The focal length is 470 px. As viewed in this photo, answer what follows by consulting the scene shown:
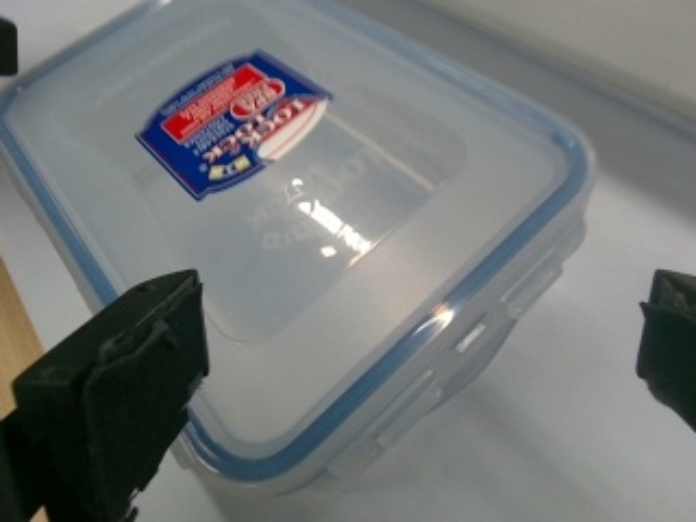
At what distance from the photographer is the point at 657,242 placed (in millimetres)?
170

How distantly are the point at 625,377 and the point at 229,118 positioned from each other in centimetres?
15.4

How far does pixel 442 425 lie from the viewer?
0.157 metres

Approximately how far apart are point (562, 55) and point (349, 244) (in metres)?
0.166

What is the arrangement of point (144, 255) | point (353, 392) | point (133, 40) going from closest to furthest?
point (353, 392)
point (144, 255)
point (133, 40)

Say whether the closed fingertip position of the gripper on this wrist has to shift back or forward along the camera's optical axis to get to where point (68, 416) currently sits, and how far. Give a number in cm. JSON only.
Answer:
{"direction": "back", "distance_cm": 5.3}

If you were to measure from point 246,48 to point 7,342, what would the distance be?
0.167 meters

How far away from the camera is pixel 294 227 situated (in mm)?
128

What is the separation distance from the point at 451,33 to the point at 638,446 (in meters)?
0.220

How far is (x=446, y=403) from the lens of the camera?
0.160 meters

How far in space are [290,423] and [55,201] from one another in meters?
0.108

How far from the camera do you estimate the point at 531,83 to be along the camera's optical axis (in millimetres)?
225

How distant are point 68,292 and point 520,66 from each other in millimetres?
242

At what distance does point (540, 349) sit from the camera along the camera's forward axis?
0.530ft

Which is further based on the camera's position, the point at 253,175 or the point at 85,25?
the point at 85,25

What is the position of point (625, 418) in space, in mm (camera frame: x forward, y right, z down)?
(144, 89, 50)

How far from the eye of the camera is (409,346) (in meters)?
0.105

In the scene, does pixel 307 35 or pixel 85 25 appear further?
pixel 85 25

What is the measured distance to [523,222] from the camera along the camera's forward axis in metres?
0.113

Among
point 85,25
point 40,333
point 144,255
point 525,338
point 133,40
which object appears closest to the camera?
point 144,255

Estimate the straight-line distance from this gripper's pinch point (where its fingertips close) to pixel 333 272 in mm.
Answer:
21

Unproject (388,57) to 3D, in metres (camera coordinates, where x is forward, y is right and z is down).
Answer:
(0.153, 0.013, -0.066)

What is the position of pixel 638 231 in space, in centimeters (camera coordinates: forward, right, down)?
(17.4, 11.2, -1.1)

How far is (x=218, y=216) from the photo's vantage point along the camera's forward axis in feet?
0.444

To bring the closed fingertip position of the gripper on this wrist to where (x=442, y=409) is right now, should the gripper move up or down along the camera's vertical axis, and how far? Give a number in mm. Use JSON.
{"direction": "down", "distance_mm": 44}

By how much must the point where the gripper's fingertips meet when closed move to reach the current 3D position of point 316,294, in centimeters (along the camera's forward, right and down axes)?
(0.6, -2.4, 0.2)

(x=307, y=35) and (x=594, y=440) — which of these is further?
(x=307, y=35)
